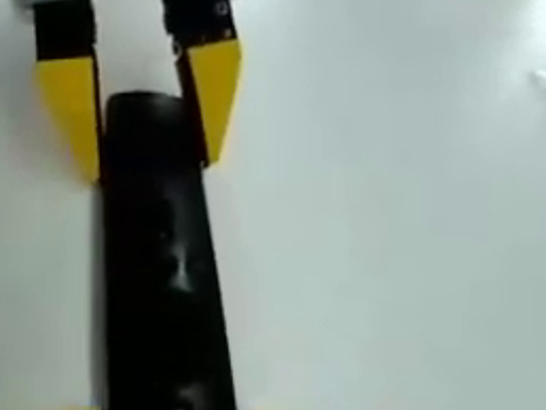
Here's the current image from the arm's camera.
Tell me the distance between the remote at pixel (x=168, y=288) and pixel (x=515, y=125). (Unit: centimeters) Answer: 29.7 centimeters.
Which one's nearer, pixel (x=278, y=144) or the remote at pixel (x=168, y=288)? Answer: The remote at pixel (x=168, y=288).
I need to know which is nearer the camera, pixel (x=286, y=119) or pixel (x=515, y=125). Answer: Pixel (x=286, y=119).
